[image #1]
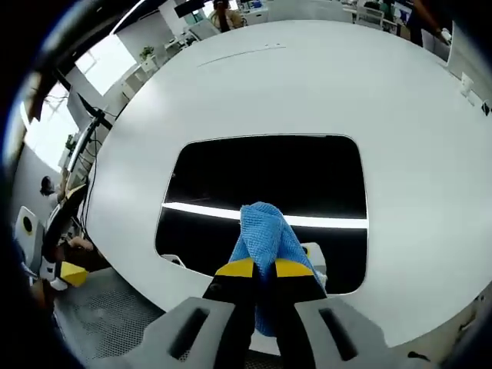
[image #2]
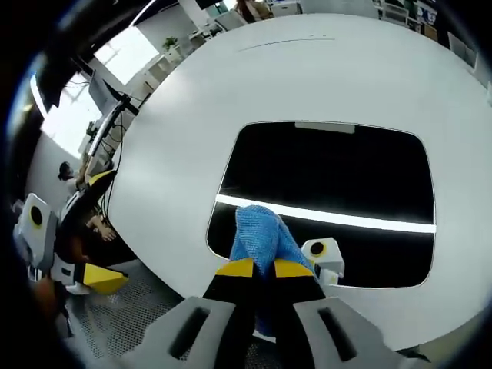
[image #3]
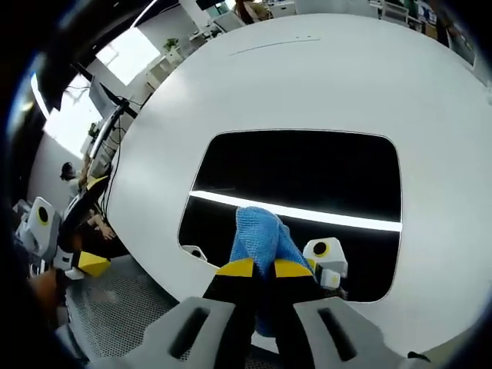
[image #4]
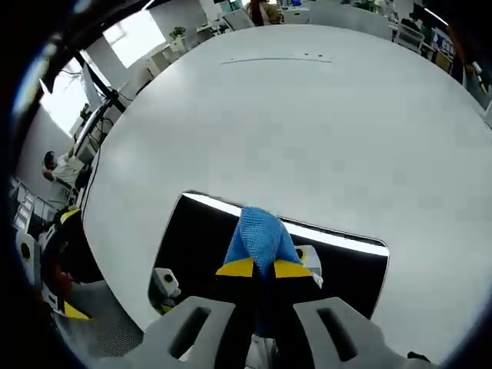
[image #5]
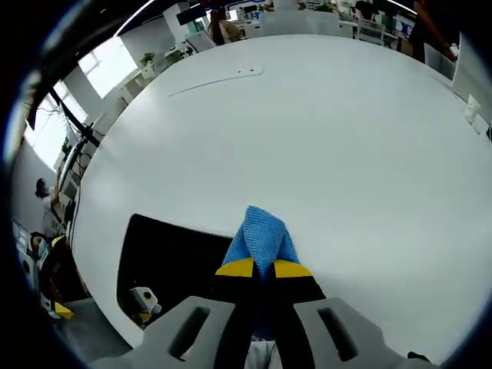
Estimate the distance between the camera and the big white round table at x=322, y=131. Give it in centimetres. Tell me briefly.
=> Maybe 19.1 centimetres.
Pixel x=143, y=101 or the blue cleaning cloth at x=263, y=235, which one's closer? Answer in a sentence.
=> Pretty sure it's the blue cleaning cloth at x=263, y=235.
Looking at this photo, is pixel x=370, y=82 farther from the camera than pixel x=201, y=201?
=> yes
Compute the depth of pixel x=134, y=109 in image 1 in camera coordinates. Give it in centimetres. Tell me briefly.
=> About 44.5 centimetres from the camera.
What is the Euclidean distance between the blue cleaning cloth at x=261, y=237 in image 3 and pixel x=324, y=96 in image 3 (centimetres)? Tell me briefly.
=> Roughly 20.3 centimetres.
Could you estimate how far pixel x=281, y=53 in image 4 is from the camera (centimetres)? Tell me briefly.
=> Roughly 31.7 centimetres.
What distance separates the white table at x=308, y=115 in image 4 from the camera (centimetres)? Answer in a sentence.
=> I'd say 19.5 centimetres.
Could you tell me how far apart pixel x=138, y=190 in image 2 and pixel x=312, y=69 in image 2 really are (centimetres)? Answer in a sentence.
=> The distance is about 41.0 centimetres.
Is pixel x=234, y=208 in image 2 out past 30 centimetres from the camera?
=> no
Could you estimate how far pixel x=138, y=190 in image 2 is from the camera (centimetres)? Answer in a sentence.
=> I'd say 26.7 centimetres.
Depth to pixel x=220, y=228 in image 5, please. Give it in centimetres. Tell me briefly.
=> 15.8 centimetres from the camera.
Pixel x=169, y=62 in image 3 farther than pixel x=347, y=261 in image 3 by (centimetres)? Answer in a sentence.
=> It's 264.1 centimetres deeper.
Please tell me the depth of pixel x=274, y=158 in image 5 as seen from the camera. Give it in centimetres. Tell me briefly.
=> 18.7 centimetres from the camera.
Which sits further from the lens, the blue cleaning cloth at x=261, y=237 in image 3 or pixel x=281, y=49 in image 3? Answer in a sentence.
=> Pixel x=281, y=49 in image 3 is deeper.
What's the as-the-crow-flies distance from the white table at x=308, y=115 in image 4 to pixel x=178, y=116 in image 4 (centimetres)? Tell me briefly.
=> approx 24.3 centimetres
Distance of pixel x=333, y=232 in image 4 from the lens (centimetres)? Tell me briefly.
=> Around 12.4 centimetres.
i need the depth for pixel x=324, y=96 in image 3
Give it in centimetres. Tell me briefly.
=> About 18.5 centimetres from the camera.
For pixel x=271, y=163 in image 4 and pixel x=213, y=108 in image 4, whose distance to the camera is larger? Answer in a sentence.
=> Pixel x=213, y=108 in image 4 is the farther one.
